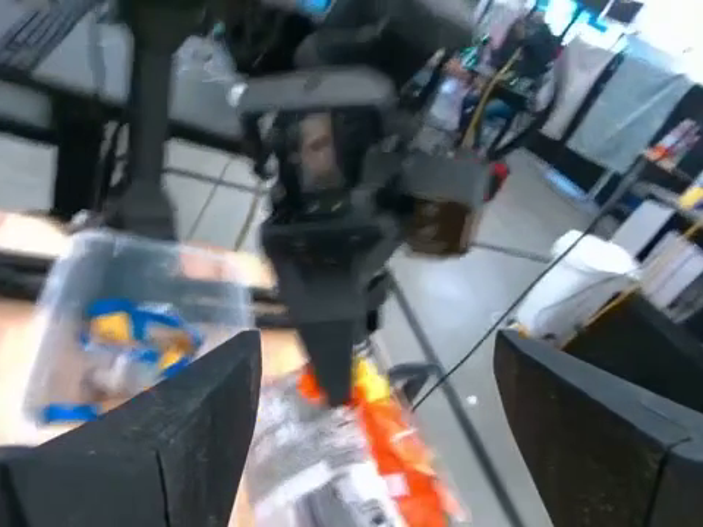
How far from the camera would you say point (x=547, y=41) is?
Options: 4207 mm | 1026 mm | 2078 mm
4207 mm
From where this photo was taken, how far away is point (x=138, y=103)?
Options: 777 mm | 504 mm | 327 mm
504 mm
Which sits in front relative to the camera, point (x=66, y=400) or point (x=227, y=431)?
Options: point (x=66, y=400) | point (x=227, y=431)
point (x=227, y=431)
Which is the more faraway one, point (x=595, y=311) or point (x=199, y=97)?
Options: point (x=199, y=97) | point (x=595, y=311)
point (x=595, y=311)
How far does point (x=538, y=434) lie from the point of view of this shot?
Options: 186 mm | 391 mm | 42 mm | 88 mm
88 mm
